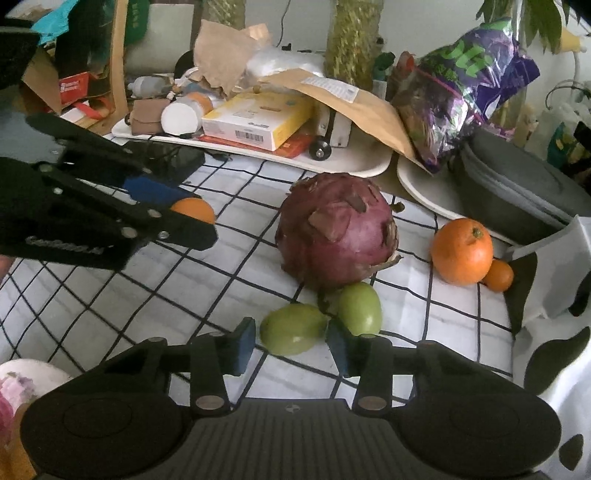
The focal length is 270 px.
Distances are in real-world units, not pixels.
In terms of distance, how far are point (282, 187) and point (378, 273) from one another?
0.126 metres

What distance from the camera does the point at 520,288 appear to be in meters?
0.176

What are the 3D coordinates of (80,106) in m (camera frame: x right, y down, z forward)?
(-0.598, -0.425, 0.519)

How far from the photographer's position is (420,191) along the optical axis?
251 millimetres

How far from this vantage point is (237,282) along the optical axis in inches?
7.60

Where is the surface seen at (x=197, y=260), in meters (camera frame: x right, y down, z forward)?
(-0.073, 0.002, 0.205)

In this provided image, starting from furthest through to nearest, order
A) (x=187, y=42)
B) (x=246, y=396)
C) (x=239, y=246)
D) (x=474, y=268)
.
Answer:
(x=187, y=42), (x=239, y=246), (x=474, y=268), (x=246, y=396)

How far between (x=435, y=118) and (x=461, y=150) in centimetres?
4.3

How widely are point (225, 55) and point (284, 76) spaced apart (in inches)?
5.25

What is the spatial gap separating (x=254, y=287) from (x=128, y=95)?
0.898m

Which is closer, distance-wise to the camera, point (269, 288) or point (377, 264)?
point (377, 264)

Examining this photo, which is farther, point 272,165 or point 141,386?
point 272,165

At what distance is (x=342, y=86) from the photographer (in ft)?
0.905

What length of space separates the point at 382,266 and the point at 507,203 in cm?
14.3

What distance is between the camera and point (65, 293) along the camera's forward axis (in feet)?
0.576

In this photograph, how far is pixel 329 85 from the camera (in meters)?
0.261

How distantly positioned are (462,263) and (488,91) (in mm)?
203

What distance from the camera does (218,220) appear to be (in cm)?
23.3

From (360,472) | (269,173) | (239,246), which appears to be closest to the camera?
(360,472)

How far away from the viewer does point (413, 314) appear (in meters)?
0.178

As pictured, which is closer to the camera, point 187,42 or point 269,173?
point 269,173

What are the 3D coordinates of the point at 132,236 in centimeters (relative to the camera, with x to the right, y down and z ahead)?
(-6.7, -0.8, 10.1)

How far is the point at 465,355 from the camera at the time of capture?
156 mm
